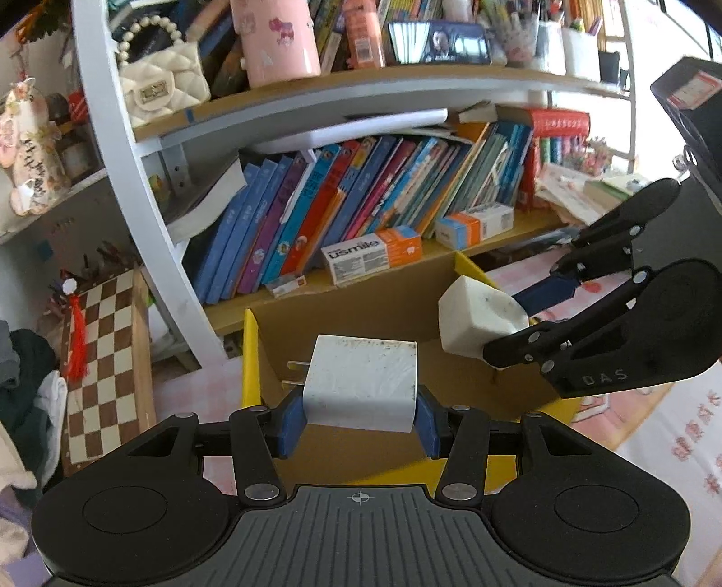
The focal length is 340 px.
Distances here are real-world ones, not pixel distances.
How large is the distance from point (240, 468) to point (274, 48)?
384 millimetres

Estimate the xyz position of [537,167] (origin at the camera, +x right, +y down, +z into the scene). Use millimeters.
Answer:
(345, -285, 558)

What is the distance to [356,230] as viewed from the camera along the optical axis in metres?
0.52

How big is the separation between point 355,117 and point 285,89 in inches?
11.12

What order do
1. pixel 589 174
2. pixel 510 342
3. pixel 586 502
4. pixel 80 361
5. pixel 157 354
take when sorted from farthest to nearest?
pixel 589 174 → pixel 157 354 → pixel 80 361 → pixel 510 342 → pixel 586 502

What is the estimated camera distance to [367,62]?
0.34 meters

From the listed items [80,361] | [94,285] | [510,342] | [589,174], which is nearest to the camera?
[510,342]

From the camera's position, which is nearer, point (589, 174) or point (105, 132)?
point (105, 132)

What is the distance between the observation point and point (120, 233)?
1.773ft

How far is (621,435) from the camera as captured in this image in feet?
0.83

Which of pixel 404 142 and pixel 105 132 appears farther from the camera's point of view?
pixel 404 142

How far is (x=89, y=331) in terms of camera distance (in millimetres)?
348

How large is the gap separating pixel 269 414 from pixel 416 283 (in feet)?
0.91

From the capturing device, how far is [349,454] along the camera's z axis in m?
0.31

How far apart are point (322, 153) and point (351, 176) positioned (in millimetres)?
57

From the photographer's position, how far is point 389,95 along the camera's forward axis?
1.823 ft

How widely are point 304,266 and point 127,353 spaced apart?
28.6 cm

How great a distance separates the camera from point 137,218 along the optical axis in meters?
0.32

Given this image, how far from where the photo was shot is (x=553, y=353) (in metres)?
0.14

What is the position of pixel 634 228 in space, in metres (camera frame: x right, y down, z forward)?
(0.139, -0.043, 0.127)

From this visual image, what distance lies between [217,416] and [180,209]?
0.28 metres

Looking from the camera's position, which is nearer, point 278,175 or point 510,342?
point 510,342

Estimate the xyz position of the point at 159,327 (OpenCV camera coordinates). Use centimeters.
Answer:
(-32.4, 2.5, 46.8)
